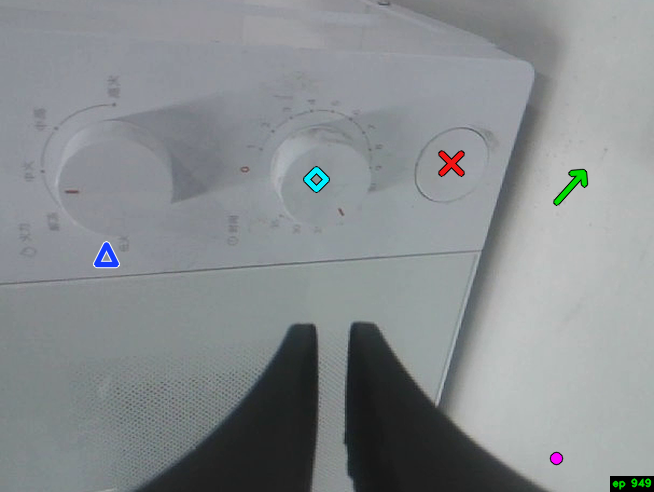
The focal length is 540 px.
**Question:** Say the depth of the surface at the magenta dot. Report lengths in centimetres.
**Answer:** 24.8 cm.

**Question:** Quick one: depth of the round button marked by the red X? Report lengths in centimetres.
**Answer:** 23.4 cm.

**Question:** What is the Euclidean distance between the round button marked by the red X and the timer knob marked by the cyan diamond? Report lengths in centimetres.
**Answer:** 6.8 cm.

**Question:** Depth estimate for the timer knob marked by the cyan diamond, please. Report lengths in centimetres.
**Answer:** 20.0 cm.

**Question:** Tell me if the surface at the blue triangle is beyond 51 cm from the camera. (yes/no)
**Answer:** No.

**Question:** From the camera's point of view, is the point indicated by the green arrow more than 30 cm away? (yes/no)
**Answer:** No.

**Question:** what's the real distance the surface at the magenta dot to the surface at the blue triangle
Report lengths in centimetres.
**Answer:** 21.3 cm.

